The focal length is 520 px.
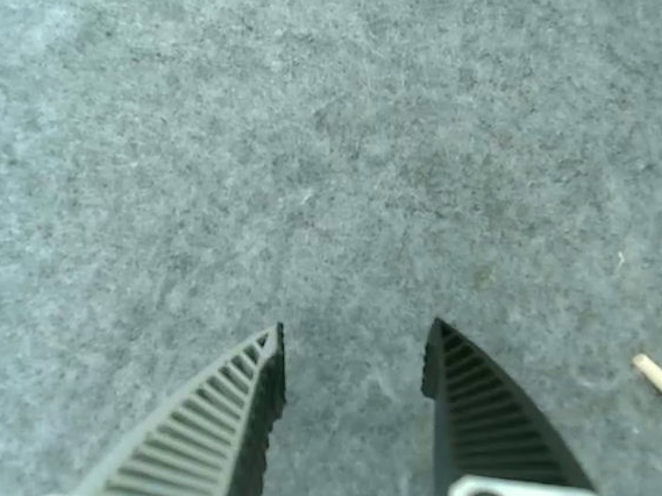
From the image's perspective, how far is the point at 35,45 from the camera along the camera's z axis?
5.60 inches

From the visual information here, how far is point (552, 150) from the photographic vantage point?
0.560ft

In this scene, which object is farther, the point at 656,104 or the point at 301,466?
the point at 656,104

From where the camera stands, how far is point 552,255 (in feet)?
0.541

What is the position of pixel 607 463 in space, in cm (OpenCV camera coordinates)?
(8.4, 6.5, 15.9)

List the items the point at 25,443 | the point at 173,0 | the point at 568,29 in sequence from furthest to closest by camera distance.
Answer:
the point at 568,29 > the point at 173,0 > the point at 25,443

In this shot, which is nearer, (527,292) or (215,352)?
(215,352)

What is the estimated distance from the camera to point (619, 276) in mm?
169

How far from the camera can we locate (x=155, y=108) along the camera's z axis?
146 mm

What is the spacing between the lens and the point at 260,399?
0.104 metres

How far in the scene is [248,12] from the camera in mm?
156

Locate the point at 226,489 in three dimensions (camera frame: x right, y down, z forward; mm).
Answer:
(-16, 37, 81)

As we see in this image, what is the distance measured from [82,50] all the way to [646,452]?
20.3 centimetres

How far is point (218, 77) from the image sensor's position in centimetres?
15.1

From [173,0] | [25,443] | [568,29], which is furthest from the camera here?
[568,29]

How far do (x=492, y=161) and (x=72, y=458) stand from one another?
144 millimetres

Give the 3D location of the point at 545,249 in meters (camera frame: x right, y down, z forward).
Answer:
(0.067, 0.001, 0.165)

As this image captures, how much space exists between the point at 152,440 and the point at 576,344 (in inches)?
5.04

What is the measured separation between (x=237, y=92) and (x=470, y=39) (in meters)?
0.077

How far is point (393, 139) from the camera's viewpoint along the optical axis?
0.524 feet

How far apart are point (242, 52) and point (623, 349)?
14.7 centimetres

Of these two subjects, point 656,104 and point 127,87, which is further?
point 656,104

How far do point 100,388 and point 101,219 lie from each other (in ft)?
0.144
